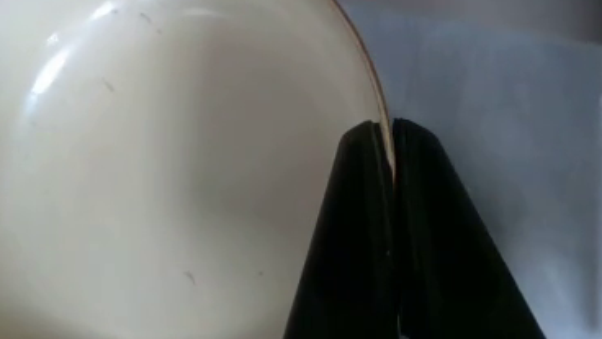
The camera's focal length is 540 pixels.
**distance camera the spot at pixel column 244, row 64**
16.3 cm.

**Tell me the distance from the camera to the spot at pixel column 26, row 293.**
17.2 cm.

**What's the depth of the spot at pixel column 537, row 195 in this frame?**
71.4 cm.

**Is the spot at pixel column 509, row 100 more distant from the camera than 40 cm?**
Yes.

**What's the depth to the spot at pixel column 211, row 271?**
16.7 cm.

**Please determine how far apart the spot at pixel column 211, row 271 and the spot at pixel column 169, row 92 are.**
5.7 cm.

